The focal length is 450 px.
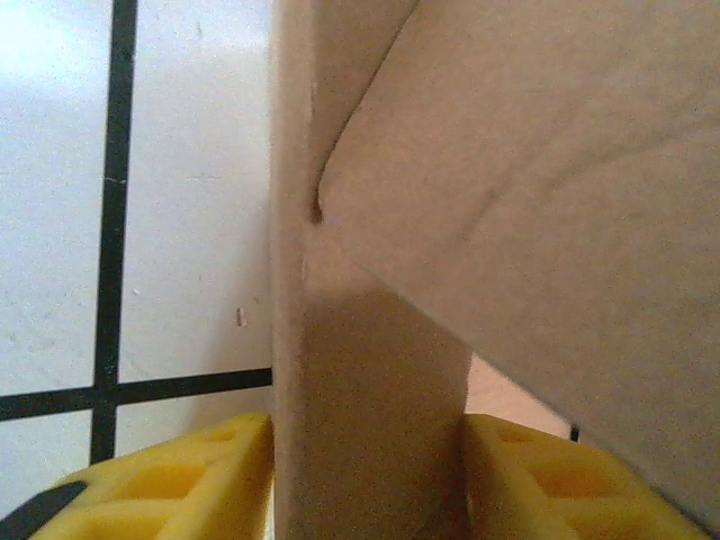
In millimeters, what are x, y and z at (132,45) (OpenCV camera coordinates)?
(-41, -41, 80)

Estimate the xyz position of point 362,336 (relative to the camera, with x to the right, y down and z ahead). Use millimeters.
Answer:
(1, 11, 78)

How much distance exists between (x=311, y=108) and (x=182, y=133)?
0.029 metres

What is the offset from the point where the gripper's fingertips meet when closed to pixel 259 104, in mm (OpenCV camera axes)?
(-23, -71, 2)

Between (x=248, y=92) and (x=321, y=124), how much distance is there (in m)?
0.030

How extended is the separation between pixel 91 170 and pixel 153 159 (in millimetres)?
11

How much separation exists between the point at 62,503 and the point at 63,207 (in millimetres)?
45

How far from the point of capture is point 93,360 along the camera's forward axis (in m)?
0.077

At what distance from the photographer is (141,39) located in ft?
0.265

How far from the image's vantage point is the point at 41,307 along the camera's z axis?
0.236ft

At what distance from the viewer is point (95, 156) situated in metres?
0.076

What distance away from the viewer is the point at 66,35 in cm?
7.3

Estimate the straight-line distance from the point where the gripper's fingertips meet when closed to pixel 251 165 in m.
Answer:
0.062

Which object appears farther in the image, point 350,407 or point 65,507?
point 350,407

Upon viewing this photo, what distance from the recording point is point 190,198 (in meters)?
0.087

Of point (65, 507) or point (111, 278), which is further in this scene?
point (111, 278)

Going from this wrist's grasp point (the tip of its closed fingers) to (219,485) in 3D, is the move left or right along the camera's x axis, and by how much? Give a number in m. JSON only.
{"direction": "left", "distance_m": 0.021}

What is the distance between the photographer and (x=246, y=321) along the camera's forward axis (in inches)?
3.74

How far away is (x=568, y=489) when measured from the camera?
73 millimetres

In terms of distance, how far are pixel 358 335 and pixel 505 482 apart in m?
0.032

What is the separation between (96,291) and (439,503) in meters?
0.078

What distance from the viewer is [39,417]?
0.072 m

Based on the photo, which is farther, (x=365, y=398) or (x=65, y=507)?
(x=365, y=398)

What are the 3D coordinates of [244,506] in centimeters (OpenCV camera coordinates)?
(-1.8, 3.8, 7.1)
